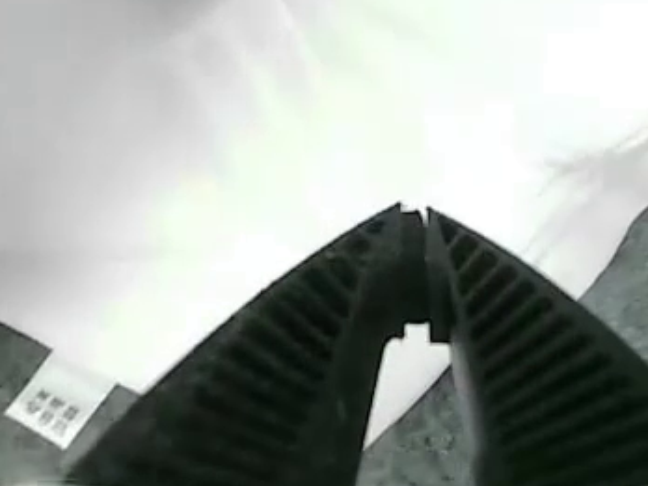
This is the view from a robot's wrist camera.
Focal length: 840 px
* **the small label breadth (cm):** 1.6
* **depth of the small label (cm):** 20.2
